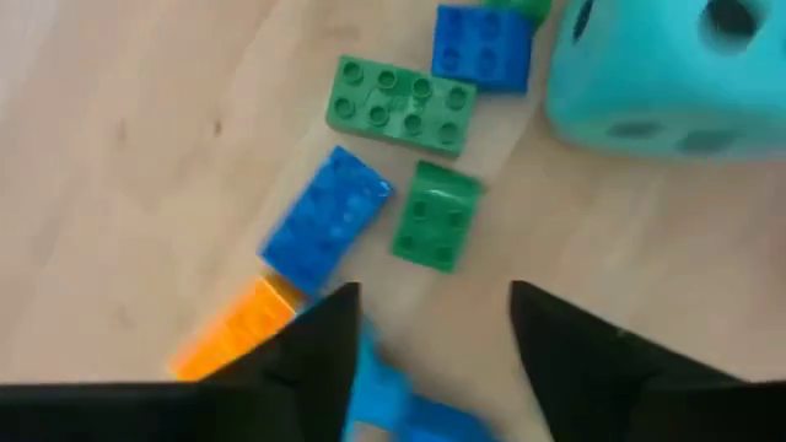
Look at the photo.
[request] If the image were mirrored left-to-right, which side would the orange brick @ (235,330) be on relative to the small green brick @ (432,214), right or left?
[reply] right
[request] As the camera sees it, on which side, right or left, is the orange brick @ (235,330) free to be touched without a sideways swipe also catching the longer green brick @ (402,108)?
[reply] left
